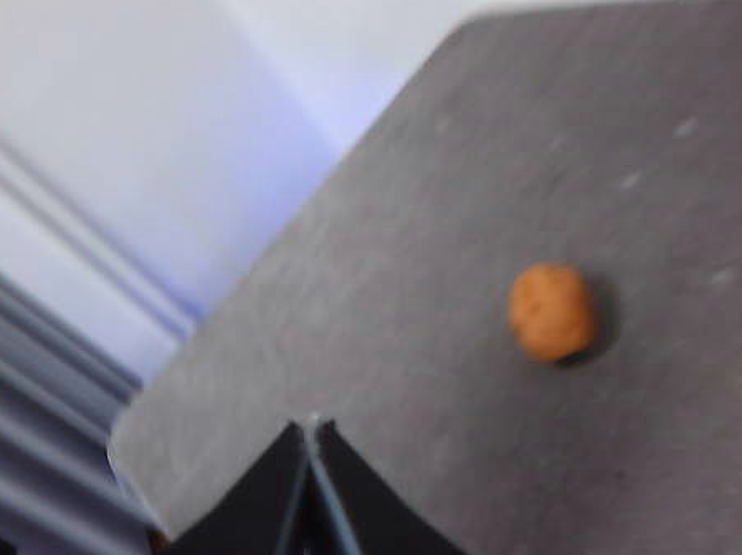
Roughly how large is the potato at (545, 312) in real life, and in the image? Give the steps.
True size: about 6.4 cm
Opposite edges: (509, 312), (594, 312)
Size in the image = 594 - 509 = 85 px
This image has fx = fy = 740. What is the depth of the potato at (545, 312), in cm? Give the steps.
Depth = focal length * true size / size in the image = 740 * 6.4 / 85 = 55.7 cm
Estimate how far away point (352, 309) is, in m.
0.778
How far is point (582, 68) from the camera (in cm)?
81.7
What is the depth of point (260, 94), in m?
1.438
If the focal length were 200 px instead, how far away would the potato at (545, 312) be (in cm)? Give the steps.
Depth = focal length * true size / size in the image = 200 * 6.4 / 85 = 15.1 cm
